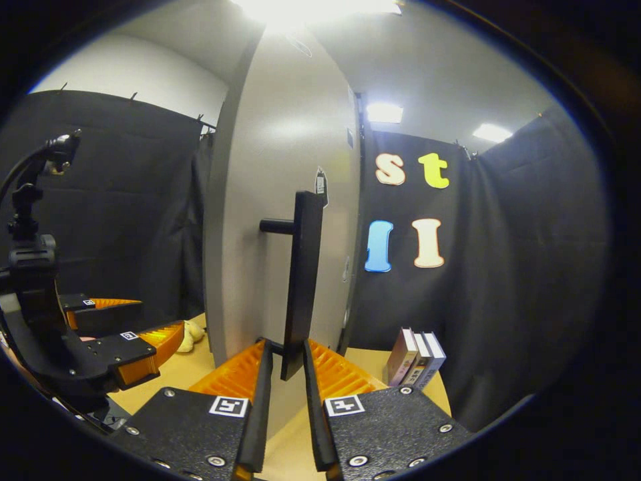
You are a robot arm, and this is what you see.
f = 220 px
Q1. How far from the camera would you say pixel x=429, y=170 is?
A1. around 1.095 meters

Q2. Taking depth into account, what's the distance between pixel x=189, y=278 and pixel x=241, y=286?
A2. around 1.037 meters

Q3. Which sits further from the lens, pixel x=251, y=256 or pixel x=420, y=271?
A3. pixel x=420, y=271

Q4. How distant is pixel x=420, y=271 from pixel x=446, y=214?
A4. around 0.389 meters

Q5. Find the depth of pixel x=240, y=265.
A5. around 0.120 meters

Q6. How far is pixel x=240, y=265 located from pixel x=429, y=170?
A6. around 1.305 meters

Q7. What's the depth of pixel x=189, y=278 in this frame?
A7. around 0.933 meters

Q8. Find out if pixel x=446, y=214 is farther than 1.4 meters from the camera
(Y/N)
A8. N

